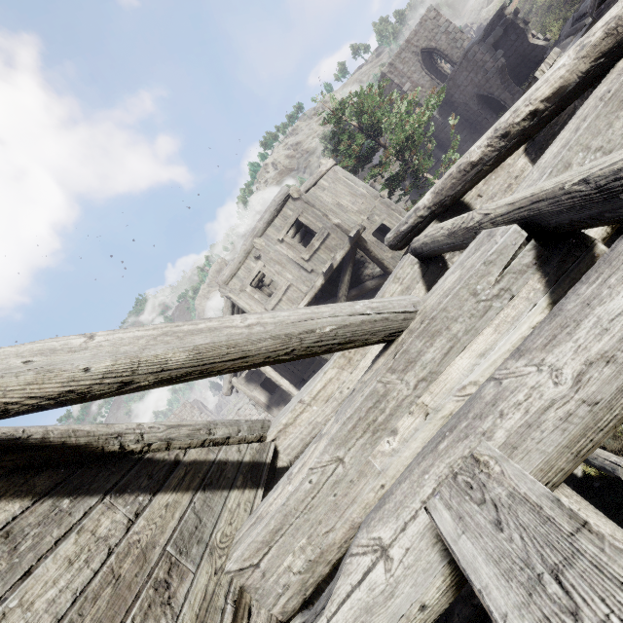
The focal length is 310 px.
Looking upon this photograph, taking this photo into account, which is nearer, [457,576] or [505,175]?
[457,576]

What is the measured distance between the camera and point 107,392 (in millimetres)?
2043

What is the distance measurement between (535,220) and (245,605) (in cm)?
423

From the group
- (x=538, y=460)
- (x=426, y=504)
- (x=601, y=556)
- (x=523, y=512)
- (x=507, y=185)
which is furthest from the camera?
(x=507, y=185)

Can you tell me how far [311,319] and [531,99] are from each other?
12.1 feet

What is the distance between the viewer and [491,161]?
4156 mm

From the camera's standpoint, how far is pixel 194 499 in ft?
11.1

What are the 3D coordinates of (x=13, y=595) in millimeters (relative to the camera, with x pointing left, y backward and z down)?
(1865, -1947, 1774)

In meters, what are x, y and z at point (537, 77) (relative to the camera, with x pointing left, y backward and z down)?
(-3.49, -4.80, -3.61)

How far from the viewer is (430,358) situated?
274 cm

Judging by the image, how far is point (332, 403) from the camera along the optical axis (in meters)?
5.41

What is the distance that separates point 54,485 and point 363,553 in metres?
2.73

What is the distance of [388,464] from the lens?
2.76 m

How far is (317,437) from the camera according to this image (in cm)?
319

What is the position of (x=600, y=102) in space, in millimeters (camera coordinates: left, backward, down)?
(-2521, -2721, -1824)

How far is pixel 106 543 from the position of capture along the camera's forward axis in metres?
2.51

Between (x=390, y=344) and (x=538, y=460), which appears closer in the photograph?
(x=538, y=460)

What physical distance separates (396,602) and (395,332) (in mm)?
1983

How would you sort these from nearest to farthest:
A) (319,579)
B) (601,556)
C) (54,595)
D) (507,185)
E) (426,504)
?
(601,556)
(426,504)
(54,595)
(319,579)
(507,185)

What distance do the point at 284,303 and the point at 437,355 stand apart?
30.4ft

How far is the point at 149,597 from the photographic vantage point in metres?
2.39

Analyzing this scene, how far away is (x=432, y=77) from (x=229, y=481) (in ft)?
100

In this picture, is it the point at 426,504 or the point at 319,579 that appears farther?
the point at 319,579
